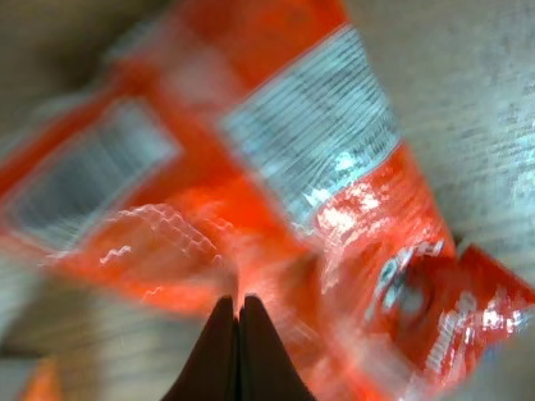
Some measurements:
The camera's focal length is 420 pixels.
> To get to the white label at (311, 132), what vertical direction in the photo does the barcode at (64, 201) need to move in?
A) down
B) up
B
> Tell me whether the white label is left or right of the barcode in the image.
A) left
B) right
B
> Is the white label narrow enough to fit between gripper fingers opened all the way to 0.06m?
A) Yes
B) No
A
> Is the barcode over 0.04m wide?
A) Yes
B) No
B
